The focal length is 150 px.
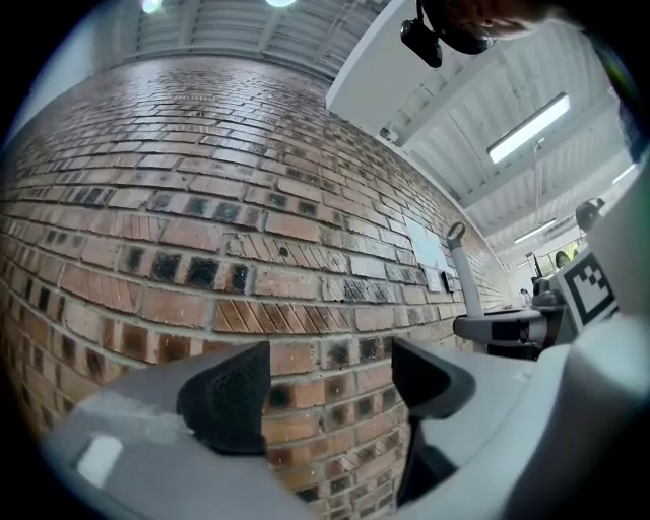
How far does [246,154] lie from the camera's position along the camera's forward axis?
0.321 m

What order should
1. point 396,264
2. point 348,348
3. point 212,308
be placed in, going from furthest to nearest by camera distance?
1. point 396,264
2. point 348,348
3. point 212,308

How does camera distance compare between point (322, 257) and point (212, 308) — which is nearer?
point (212, 308)

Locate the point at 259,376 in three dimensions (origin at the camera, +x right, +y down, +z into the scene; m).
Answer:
(-0.037, 0.059, 0.067)

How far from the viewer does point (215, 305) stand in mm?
193

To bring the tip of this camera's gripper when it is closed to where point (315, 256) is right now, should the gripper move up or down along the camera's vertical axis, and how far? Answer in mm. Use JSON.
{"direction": "up", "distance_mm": 71}

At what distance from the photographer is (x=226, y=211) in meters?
0.250

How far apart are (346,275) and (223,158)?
40.9 centimetres

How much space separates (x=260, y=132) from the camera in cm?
38.0

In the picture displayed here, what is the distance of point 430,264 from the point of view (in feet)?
1.723

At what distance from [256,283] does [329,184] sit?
34.6cm

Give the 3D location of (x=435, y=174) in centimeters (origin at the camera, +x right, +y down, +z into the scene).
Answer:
(130.2, -112.5, 150.7)

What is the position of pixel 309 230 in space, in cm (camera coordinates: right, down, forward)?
(-4.3, -7.6, 32.3)

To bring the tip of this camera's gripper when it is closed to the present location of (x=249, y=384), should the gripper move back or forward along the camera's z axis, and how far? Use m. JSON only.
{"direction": "back", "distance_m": 0.052}

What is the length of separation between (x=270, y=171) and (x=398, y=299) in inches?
18.22

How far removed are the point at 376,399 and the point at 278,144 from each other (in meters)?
0.710

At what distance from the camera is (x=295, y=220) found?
0.315m

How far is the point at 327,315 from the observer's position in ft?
0.890

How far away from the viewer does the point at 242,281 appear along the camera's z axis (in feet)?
0.736

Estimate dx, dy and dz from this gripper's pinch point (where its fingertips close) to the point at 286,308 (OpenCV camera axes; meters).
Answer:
(-0.078, 0.017, 0.133)

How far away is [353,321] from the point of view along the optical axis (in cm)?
29.2

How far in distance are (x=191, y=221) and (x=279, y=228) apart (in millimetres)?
165

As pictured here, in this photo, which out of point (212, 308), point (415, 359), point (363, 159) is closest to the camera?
point (415, 359)

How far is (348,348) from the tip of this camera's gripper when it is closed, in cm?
18.8

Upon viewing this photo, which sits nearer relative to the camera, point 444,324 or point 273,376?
point 273,376

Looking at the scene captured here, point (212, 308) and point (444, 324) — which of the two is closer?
point (212, 308)

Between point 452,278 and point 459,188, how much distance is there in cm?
202.4
